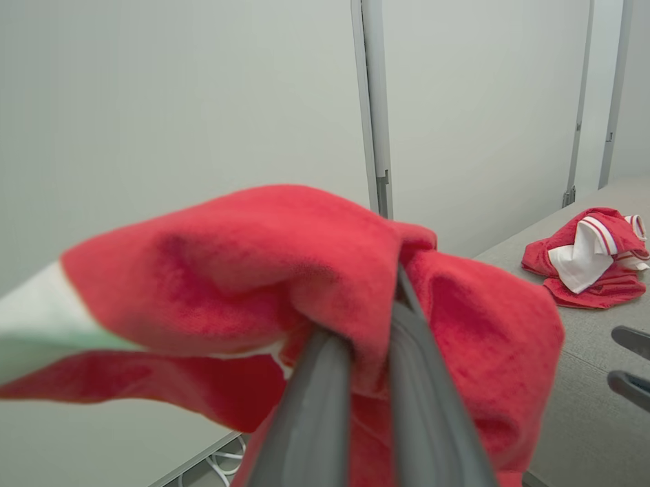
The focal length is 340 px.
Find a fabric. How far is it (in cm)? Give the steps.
Location: (593, 256)
Opposite edges: (569, 221), (618, 303)
Span in pixels = sqrt((618 - 569)**2 + (303 - 221)**2) = 96 px
Physical span ~ 13.4 cm
Distance = focal length * physical span / span in pixels = 340 * 13.4 / 96 = 47.5 cm
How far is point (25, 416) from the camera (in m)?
0.435
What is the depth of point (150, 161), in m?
0.475
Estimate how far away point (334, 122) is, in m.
0.663
